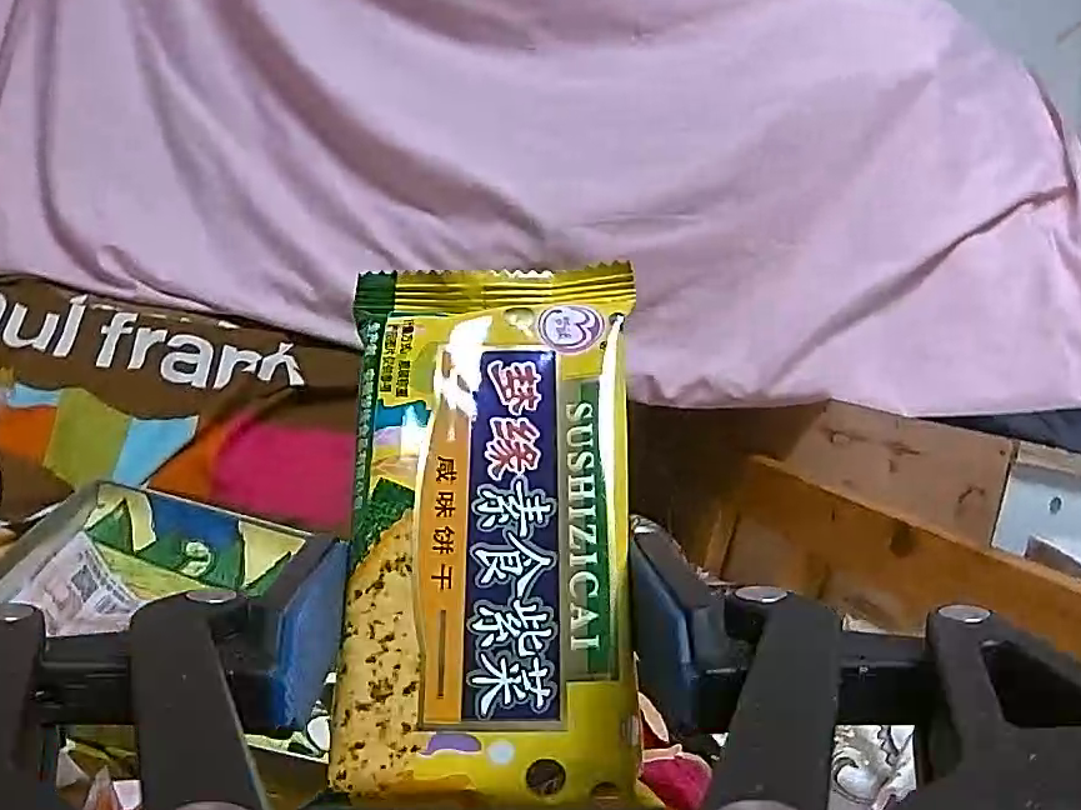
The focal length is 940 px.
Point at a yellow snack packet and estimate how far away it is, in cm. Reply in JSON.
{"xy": [486, 680], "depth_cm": 11.6}
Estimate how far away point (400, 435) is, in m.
0.137
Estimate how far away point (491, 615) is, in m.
0.121
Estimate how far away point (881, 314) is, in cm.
81.8
